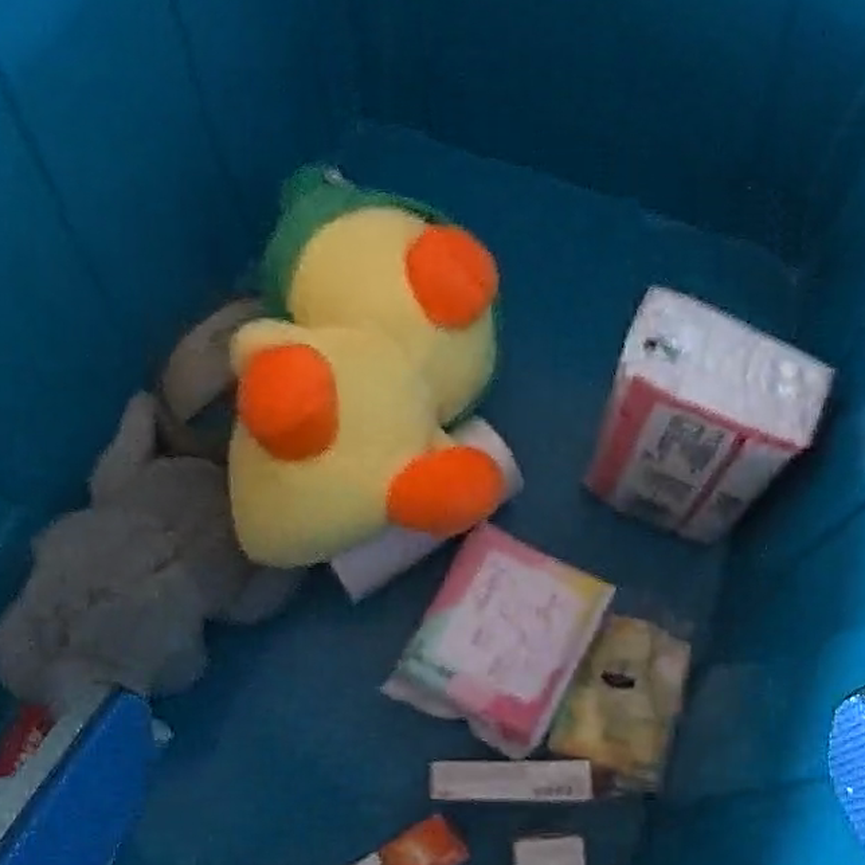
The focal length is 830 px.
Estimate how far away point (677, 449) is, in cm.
33.6
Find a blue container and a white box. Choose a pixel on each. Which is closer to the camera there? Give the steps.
Blue container: pixel (707, 31), depth ≈ 37.6 cm
White box: pixel (713, 407), depth ≈ 31.0 cm
Comparison: 31.0 < 37.6
Closer to the camera: white box
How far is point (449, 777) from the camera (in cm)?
33.7
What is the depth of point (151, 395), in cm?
40.1
